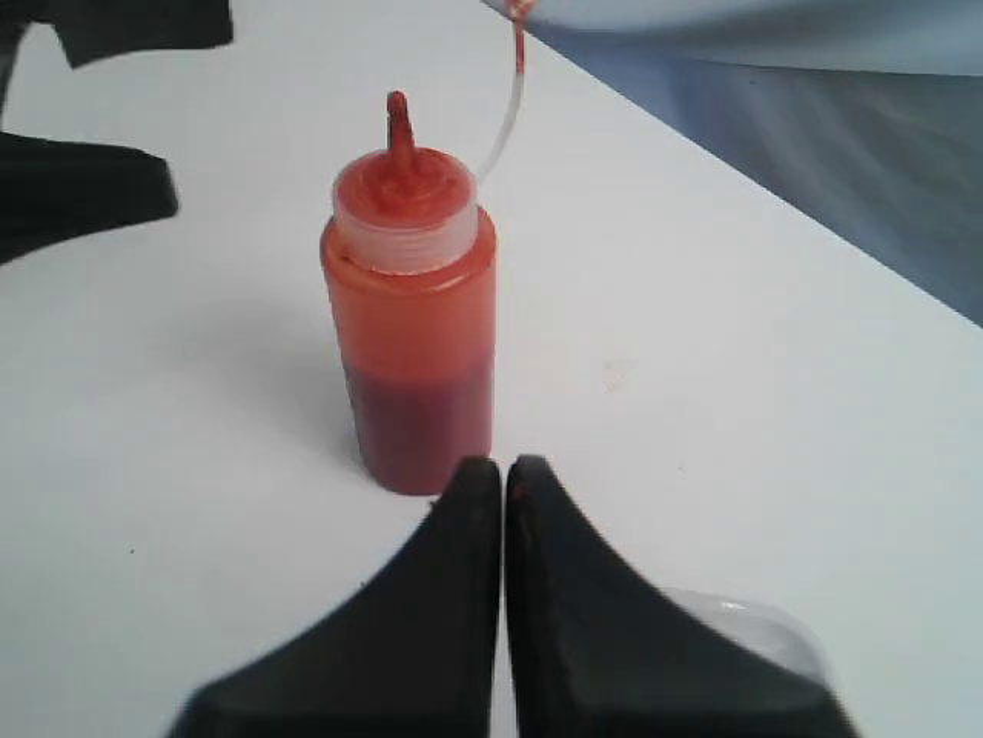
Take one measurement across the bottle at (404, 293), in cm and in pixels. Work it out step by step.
Real span ~ 6.5 cm
Endpoints: (329, 293), (493, 293)
Span in the image = 493 - 329 = 164 px
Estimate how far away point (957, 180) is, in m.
1.055
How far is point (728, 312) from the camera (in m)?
0.507
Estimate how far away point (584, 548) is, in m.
0.087
